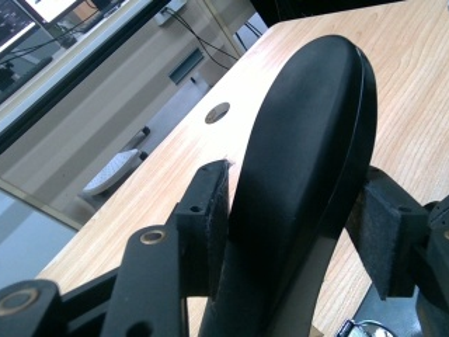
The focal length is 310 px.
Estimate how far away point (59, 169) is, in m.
1.269
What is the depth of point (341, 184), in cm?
8.2
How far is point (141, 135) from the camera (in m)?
2.184
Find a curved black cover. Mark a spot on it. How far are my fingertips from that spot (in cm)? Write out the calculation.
Where the fingertips would meet: at (283, 188), depth: about 11.4 cm
Curved black cover: at (312, 142), depth: about 8.0 cm
Ahead = object depth - fingertip depth = 8.0 - 11.4 = -3.4 cm
Right of the fingertips: about 0.5 cm
Down from the fingertips: about -1.4 cm
Total distance = sqrt(ahead^2 + right^2 + down^2) = sqrt((-3.4)^2 + 0.5^2 + (-1.4)^2) = 3.7 cm
